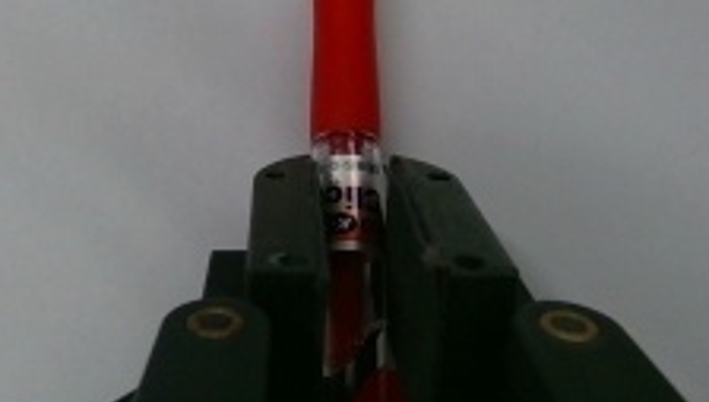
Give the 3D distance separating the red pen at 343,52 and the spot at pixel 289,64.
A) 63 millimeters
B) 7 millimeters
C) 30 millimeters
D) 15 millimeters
C
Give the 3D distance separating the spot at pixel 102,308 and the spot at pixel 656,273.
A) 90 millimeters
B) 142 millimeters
A
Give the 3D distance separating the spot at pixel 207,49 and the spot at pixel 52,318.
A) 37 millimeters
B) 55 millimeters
B
